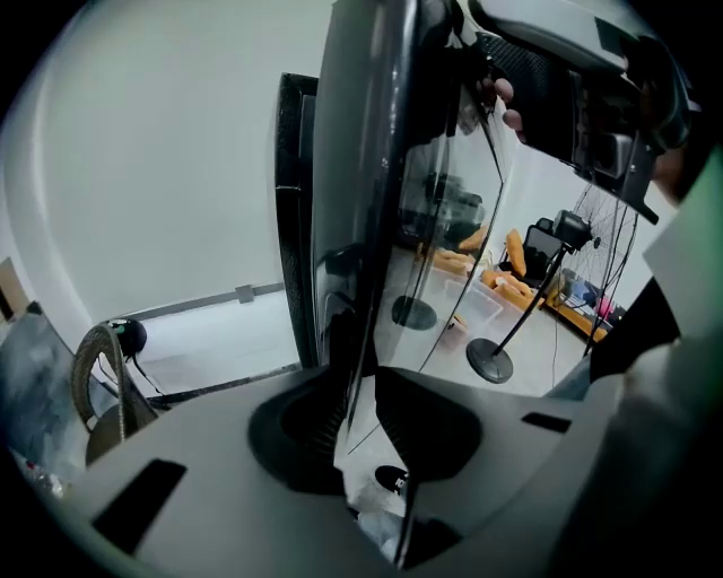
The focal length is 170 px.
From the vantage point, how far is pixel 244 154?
43.6cm

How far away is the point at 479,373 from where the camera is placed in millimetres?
944

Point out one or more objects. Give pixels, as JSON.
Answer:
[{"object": "fridge door", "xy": [362, 169]}]

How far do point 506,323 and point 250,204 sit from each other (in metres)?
2.025

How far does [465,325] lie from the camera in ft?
3.236

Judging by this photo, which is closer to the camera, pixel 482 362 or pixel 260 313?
pixel 260 313

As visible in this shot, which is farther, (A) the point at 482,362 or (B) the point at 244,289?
(A) the point at 482,362

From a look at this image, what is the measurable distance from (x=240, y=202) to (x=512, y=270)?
2352 mm

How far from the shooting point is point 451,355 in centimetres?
107.0

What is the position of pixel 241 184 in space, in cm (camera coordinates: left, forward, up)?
(43.8, 49.1, 37.0)

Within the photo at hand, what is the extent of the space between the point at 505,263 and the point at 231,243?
243.9cm

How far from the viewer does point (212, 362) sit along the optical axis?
557 millimetres

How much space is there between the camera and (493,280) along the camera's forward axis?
1.454 metres

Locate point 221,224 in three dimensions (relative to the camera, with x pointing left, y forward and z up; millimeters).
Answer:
(536, 527, 238)

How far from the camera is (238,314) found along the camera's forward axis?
2.274 feet

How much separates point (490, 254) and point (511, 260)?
0.236 metres

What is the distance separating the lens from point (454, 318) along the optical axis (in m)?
1.022

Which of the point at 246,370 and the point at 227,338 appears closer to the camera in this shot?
the point at 227,338
